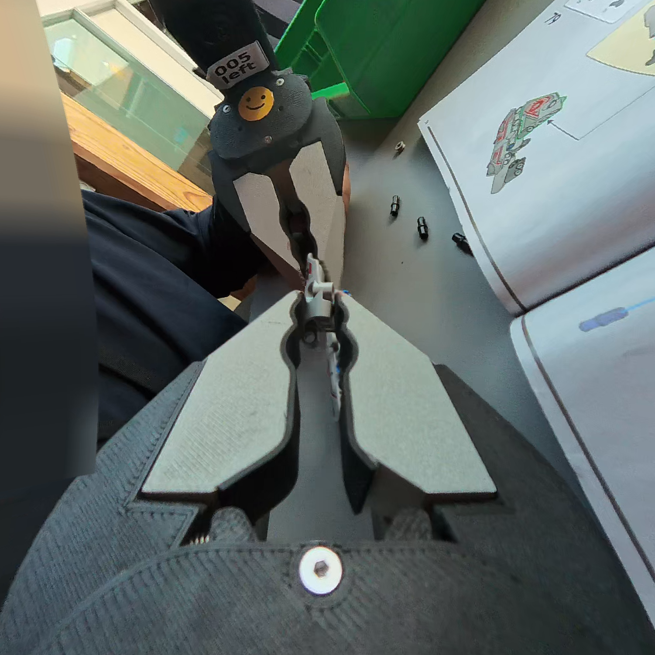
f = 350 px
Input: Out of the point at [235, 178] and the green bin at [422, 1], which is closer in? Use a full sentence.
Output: Out of the point at [235, 178] and the green bin at [422, 1], closest to the camera is the point at [235, 178].
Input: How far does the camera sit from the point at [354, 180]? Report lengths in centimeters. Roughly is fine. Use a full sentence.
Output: The point at [354, 180] lies at roughly 33 cm from the camera.
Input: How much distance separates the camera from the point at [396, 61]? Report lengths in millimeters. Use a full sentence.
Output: The point at [396, 61] has a depth from the camera of 285 mm.
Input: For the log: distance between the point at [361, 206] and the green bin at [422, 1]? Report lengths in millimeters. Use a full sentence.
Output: The distance of the point at [361, 206] from the green bin at [422, 1] is about 156 mm.
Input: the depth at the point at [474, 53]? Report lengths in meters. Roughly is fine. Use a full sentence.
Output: The range from the camera to the point at [474, 53] is 0.27 m.
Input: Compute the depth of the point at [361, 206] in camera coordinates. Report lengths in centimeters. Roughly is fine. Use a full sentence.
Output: From where the picture was taken, the point at [361, 206] is about 29 cm away.
